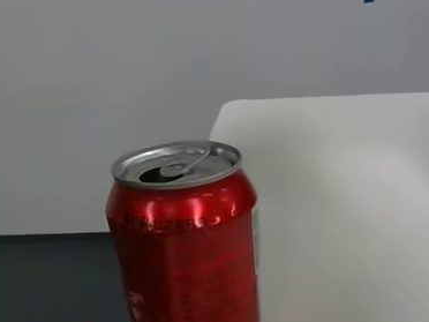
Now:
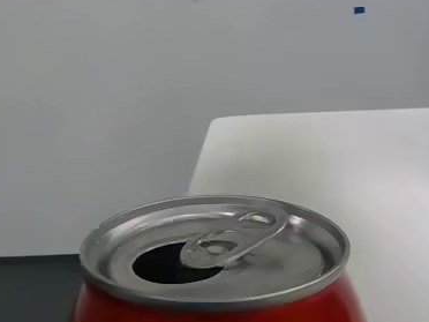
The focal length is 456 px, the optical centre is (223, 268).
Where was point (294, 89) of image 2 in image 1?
[306, 75]
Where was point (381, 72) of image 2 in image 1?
[389, 58]
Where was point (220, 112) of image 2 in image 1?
[235, 98]
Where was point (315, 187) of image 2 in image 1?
[305, 157]
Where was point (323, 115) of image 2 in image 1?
[322, 99]
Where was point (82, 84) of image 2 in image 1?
[105, 71]
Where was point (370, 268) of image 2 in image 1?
[337, 214]
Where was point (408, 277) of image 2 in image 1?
[366, 220]
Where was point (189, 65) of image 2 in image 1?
[206, 52]
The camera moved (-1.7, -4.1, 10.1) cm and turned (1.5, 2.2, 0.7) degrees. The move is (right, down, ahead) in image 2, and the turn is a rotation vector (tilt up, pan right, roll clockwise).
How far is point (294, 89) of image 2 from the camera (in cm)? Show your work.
In image 1: (306, 75)
Lens distortion: small
With the camera's turn undone = (306, 75) rotated by (-1.5, -2.2, -0.7) degrees = (285, 89)
Disparity in x = 285 − 294 = -9 px, too small to triangulate
Estimated depth ≈ 157.1 cm
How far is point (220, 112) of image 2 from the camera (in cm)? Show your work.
In image 1: (235, 98)
Lens distortion: small
With the camera's turn undone = (235, 98) rotated by (-1.5, -2.2, -0.7) degrees = (215, 111)
Disparity in x = 215 − 220 = -5 px, too small to triangulate
Estimated depth ≈ 163.5 cm
